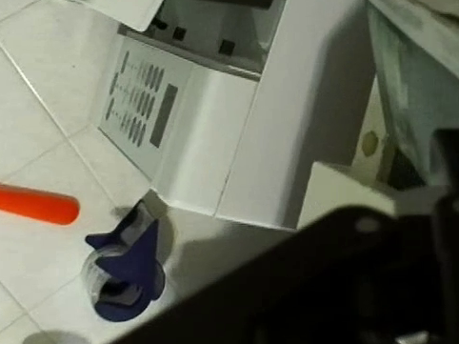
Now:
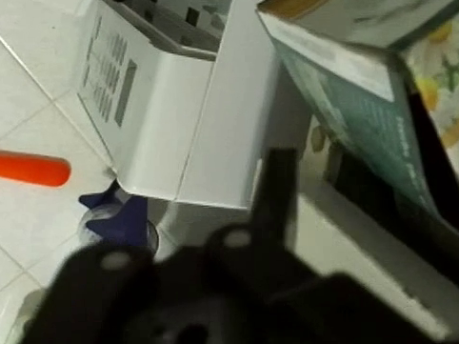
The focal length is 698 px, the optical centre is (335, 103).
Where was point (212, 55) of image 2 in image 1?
[257, 76]
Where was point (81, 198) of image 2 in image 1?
[87, 238]
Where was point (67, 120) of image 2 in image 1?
[79, 158]
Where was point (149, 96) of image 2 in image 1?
[196, 112]
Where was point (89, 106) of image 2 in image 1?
[114, 136]
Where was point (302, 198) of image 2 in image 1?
[367, 190]
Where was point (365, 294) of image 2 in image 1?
on the gripper
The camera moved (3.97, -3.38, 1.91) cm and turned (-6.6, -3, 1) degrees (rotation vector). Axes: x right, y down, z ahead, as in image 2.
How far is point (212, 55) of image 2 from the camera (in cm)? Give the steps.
Match in image 1: (257, 76)
Lens distortion: small
Corrected for the turn = (257, 76) rotated by (6.6, 3, -1) degrees = (292, -4)
Disparity in x = 292 - 212 = 80 px
Pixels from centre = 292 - 335 = -43 px
Depth = (focal length * move right - pixels from centre * move ahead) / disparity = (698 * 3.97 - (-43) * 1.91) / 80 = (2771.06 - (-82.13)) / 80 = 2853.19 / 80 = 35.7 cm
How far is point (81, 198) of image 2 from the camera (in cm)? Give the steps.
Match in image 1: (87, 238)
Lens distortion: small
Corrected for the turn = (87, 238) rotated by (6.6, 3, -1) degrees = (133, 158)
Disparity in x = 133 - 81 = 52 px
Pixels from centre = 133 - 335 = -202 px
Depth = (focal length * move right - pixels from centre * move ahead) / disparity = (698 * 3.97 - (-202) * 1.91) / 52 = (2771.06 - (-385.82)) / 52 = 3156.88 / 52 = 60.7 cm
